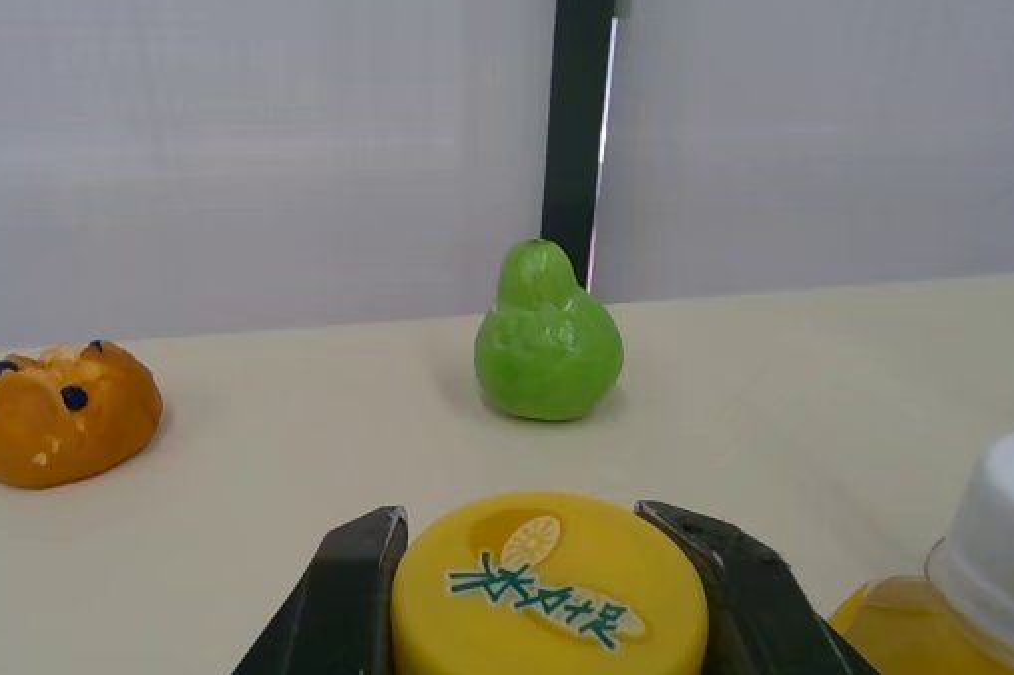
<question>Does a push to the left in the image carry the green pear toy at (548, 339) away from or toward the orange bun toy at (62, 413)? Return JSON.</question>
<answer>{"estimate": "toward"}</answer>
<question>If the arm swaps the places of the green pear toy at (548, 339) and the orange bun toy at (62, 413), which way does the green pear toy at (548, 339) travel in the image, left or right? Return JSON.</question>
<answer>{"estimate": "left"}</answer>
